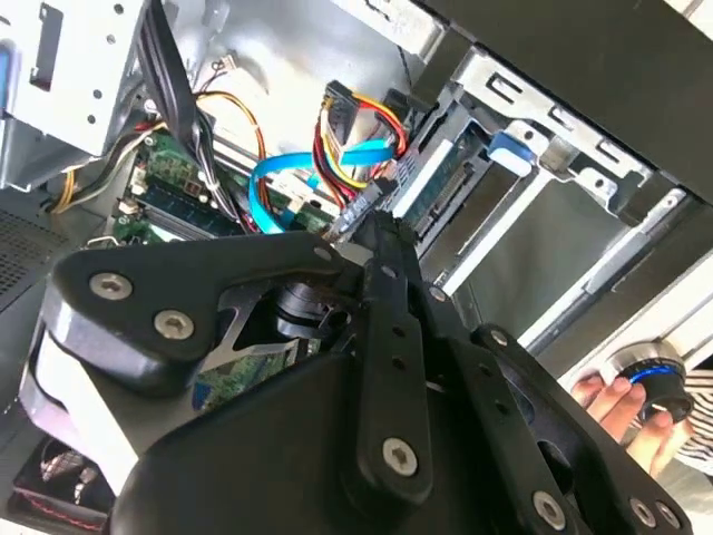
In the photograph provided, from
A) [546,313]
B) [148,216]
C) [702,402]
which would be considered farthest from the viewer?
[702,402]

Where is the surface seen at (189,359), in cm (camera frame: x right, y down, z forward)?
(-2.5, 1.4, 6.7)

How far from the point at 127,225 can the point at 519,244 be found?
291 millimetres

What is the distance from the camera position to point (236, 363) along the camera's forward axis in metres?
0.424

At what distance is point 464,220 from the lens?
18.7 centimetres

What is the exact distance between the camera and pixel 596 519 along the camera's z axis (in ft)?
0.263

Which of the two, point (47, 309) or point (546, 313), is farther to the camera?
point (546, 313)

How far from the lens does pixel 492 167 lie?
0.174 meters

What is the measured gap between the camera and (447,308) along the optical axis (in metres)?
0.122

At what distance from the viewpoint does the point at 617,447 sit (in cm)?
9.3

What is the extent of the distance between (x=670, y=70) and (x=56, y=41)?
0.650 ft

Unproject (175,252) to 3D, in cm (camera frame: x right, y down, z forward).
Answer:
(-3.5, -0.3, 8.6)

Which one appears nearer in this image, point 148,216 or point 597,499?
point 597,499

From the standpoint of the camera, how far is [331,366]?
8.3 centimetres

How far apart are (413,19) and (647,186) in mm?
104

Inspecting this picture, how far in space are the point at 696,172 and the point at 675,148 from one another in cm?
1.3

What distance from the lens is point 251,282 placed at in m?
0.093

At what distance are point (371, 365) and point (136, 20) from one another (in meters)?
0.139

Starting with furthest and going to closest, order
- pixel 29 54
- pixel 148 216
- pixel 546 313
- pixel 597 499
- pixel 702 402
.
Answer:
1. pixel 702 402
2. pixel 148 216
3. pixel 546 313
4. pixel 29 54
5. pixel 597 499

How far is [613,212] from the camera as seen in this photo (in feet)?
0.567

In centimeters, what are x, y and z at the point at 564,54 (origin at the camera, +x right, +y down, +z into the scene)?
(6.4, -6.4, 13.2)

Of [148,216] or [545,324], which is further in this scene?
[148,216]

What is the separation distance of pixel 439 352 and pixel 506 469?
36 millimetres
